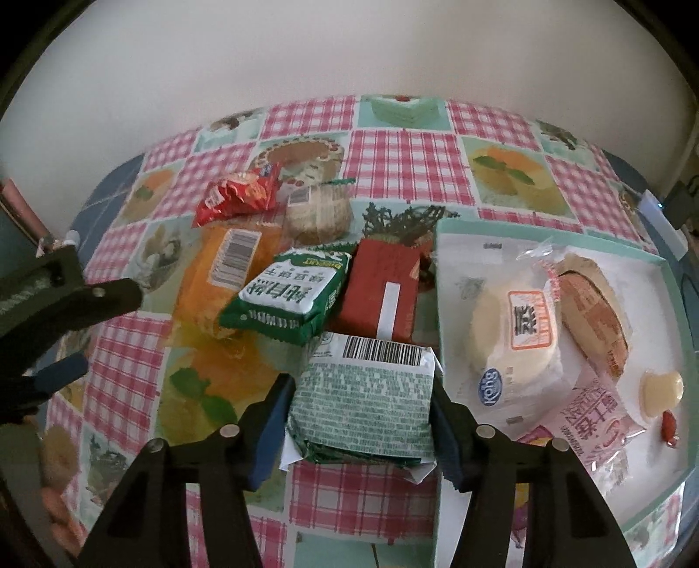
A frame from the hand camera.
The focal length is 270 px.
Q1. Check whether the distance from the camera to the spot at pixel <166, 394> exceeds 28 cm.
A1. no

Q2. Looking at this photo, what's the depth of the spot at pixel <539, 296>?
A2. 11.2 cm

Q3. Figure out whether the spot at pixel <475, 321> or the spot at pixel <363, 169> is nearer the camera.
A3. the spot at pixel <475, 321>

